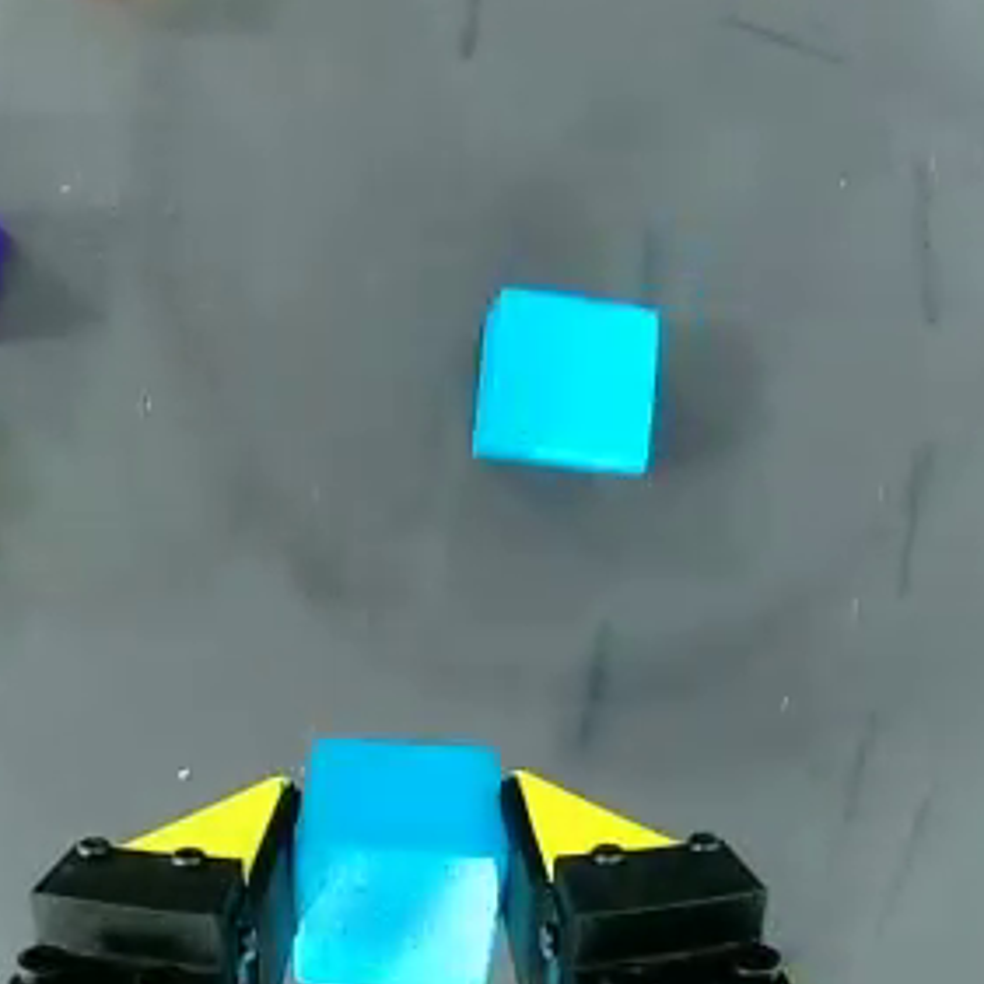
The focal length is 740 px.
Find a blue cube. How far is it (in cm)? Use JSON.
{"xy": [569, 365], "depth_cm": 12.7}
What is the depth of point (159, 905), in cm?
6.3
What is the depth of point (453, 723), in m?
0.161
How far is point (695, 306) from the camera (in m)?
0.155
